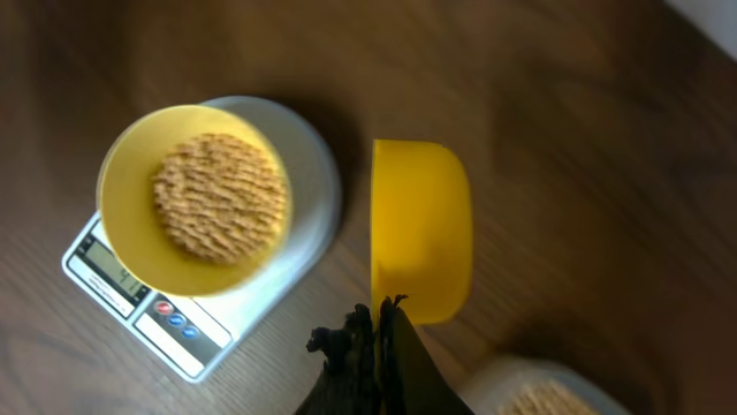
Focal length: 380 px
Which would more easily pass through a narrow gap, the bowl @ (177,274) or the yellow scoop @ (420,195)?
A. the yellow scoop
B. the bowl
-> A
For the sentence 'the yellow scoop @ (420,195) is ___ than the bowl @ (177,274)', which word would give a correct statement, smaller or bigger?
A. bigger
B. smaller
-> B
